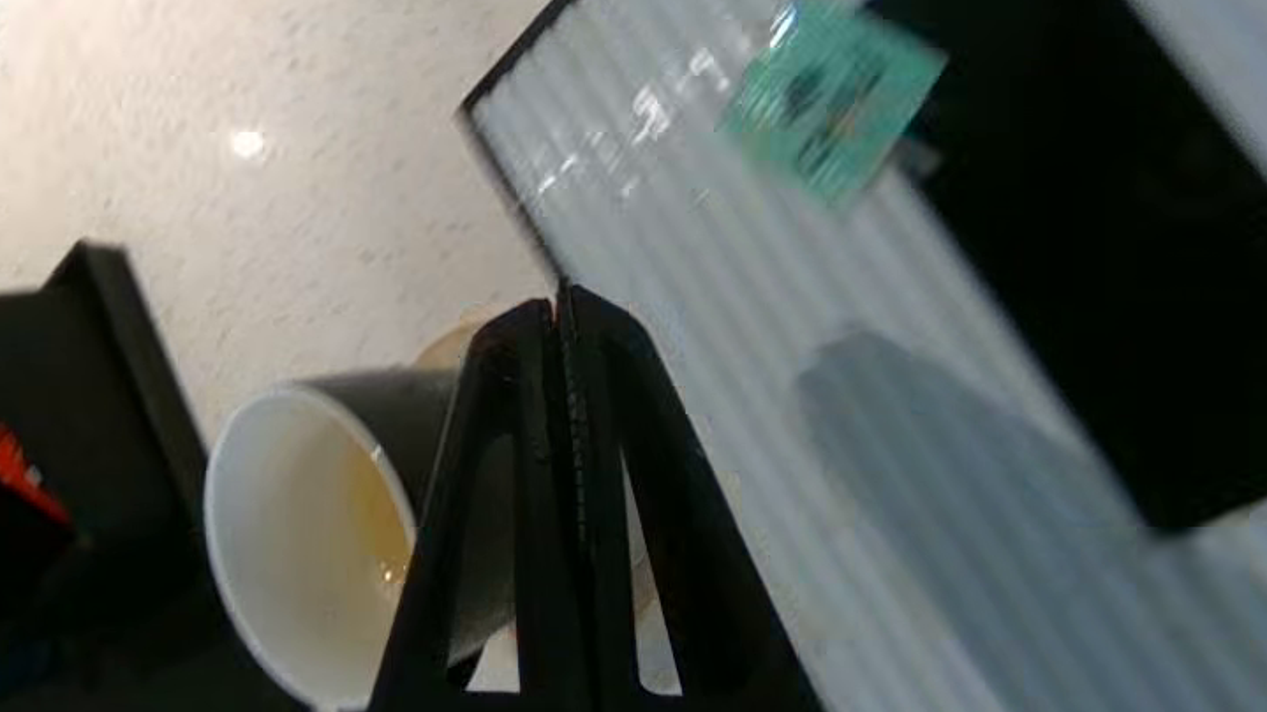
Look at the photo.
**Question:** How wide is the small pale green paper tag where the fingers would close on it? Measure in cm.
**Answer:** 2.0 centimeters.

